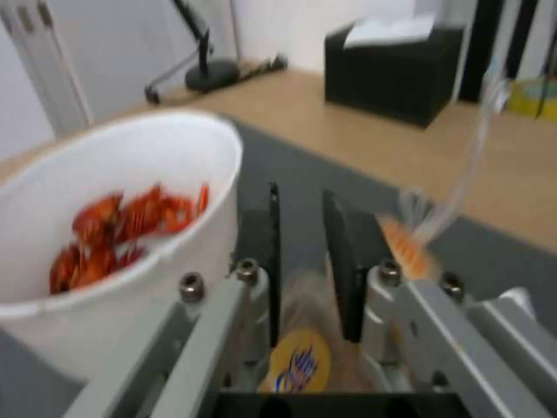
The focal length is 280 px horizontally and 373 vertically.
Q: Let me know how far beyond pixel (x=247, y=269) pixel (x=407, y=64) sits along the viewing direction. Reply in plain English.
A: Depth difference is 37.1 centimetres.
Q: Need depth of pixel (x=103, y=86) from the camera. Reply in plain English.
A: Depth: 91.3 centimetres.
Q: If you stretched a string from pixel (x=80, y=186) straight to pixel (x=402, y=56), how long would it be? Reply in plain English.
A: The distance is about 47.9 centimetres.
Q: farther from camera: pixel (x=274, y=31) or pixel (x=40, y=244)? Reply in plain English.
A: The farther one is pixel (x=274, y=31).
